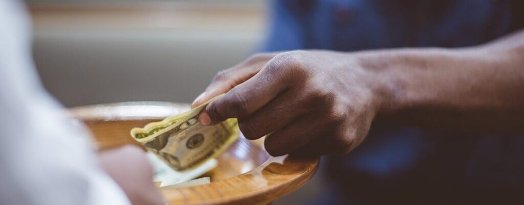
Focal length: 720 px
* **the dollar bill @ column 187, row 138 camera depth:** 562 mm.
